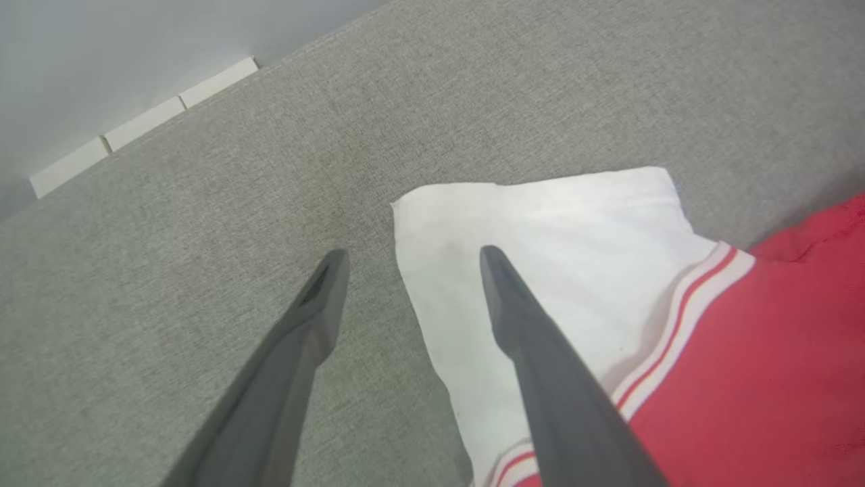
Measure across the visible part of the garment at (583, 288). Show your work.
Actual size ≈ 14.0 cm
Edges: (426, 345), (712, 242)
Apparent size = √((712 - 426)² + (345 - 242)²) = 304 px
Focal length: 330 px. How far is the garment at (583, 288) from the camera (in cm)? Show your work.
Depth = focal length × actual size / apparent size = 330 × 14.0 / 304 = 15.2 cm
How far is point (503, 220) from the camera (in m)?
0.145
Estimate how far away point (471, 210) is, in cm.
14.6
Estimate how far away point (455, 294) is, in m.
0.142
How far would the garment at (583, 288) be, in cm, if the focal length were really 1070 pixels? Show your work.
Depth = focal length × actual size / apparent size = 1070 × 14.0 / 304 = 49.3 cm
